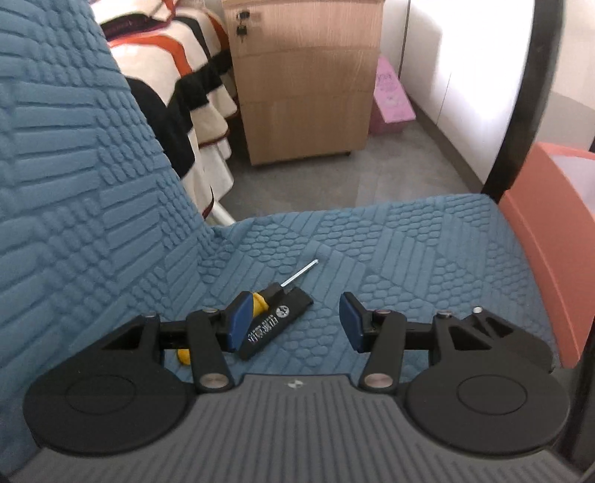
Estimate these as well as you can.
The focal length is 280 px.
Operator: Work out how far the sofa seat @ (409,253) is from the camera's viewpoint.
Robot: 28 centimetres
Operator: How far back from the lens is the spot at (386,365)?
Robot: 7 centimetres
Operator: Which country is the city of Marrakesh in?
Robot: Marrakesh is in Morocco.
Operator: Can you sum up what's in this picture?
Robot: A black two-fingered gripper is over a blue quilted surface with a screwdriver and a small black box on it, and a wooden cabinet stands on the grey floor behind.
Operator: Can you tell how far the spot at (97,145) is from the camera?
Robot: 13 centimetres
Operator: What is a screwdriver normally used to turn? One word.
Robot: Screws
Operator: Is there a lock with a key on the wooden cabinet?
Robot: Yes, there's one near its top left.
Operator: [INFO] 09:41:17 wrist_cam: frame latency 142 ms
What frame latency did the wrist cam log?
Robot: It logged 142 ms.
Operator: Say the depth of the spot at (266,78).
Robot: 66 centimetres
